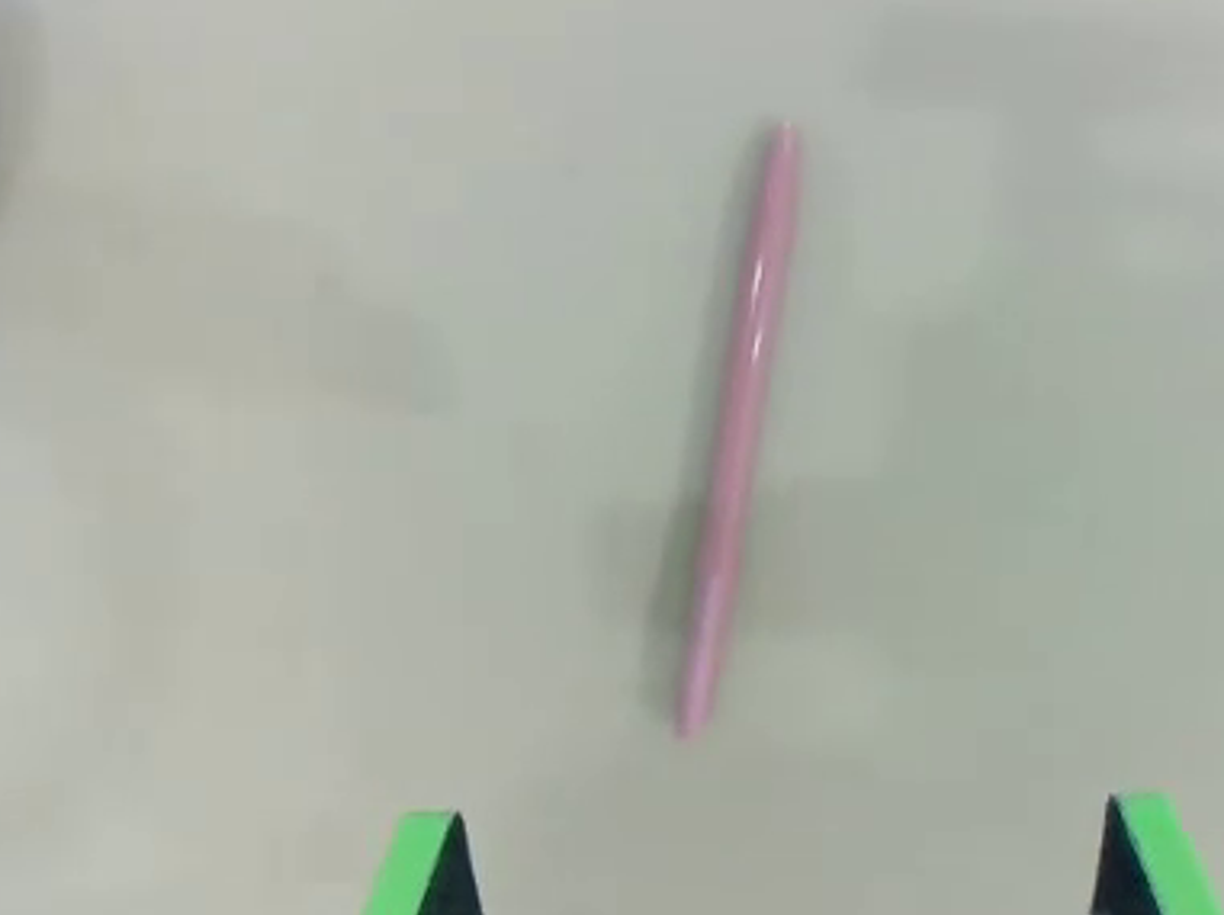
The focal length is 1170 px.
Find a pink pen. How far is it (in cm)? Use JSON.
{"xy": [775, 223], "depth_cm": 24.1}
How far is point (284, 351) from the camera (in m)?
0.247
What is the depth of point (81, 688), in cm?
26.9
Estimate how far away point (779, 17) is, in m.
0.232
